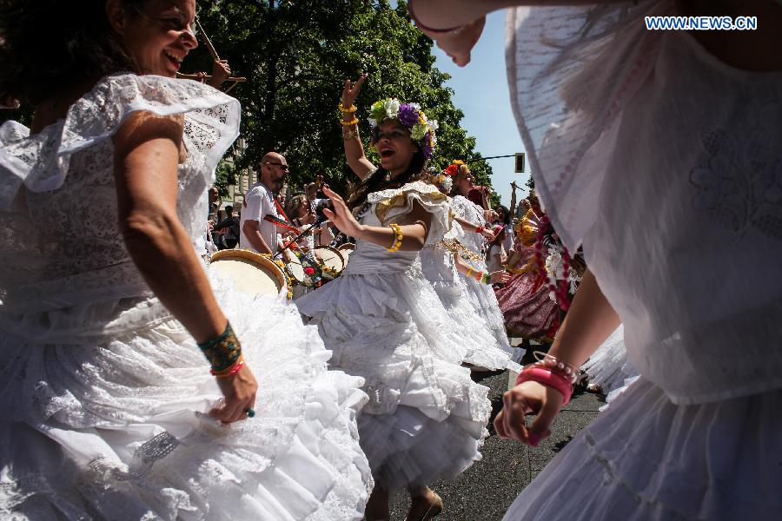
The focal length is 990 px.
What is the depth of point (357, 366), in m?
3.825
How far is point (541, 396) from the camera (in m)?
2.457
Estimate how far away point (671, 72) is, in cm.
221.3
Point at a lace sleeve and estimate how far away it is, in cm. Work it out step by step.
Pixel: (406, 203)
Opposite edges: (370, 194), (453, 217)
Apparent span = sqrt((453 - 370)**2 + (217 - 194)**2) = 86 px
Actual span ~ 35.2 cm
Depth = focal length * actual span / apparent span = 990 * 35.2 / 86 = 405.2 cm
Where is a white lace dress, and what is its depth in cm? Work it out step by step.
Pixel: (401, 353)
Opposite edges: (370, 194), (430, 481)
Apparent span = sqrt((430 - 370)**2 + (481 - 194)**2) = 293 px
Actual span ~ 115.7 cm
Depth = focal length * actual span / apparent span = 990 * 115.7 / 293 = 390.9 cm
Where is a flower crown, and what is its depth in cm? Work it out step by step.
Pixel: (407, 120)
Opposite edges: (372, 104), (436, 138)
Apparent span = sqrt((436 - 372)**2 + (138 - 104)**2) = 72 px
Actual span ~ 31.8 cm
Depth = focal length * actual span / apparent span = 990 * 31.8 / 72 = 437.2 cm
